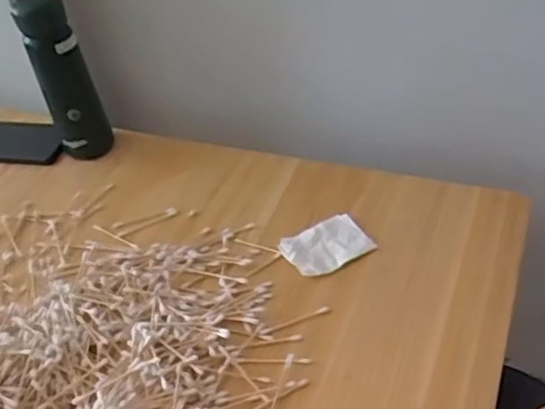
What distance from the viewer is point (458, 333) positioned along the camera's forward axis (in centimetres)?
55.2

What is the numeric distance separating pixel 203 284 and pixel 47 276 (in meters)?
0.168

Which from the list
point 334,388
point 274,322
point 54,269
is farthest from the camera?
point 54,269

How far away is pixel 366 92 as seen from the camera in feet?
2.363

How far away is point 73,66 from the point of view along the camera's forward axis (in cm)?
71.9

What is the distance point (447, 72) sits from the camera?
644 millimetres

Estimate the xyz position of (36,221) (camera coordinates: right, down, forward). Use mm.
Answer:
(-266, 22, 720)

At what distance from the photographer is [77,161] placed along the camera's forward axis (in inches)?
30.82

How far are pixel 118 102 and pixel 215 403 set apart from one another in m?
0.531

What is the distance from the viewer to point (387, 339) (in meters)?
0.556

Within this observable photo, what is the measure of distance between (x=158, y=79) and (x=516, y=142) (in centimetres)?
45.9

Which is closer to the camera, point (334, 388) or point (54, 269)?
point (334, 388)

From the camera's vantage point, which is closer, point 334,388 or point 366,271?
point 334,388

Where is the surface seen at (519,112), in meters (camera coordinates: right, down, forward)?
(0.257, -0.094, 0.652)

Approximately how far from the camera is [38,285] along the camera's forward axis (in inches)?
25.45

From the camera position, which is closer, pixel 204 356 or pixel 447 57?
pixel 204 356

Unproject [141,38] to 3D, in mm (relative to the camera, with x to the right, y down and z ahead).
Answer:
(-165, -207, 834)

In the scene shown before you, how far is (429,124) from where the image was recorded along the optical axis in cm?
72.2

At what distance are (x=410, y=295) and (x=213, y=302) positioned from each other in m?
0.190

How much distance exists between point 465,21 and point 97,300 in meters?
0.428

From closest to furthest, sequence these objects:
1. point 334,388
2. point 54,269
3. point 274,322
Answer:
point 334,388 → point 274,322 → point 54,269

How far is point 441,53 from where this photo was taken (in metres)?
0.622

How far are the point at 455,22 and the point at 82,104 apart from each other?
420mm
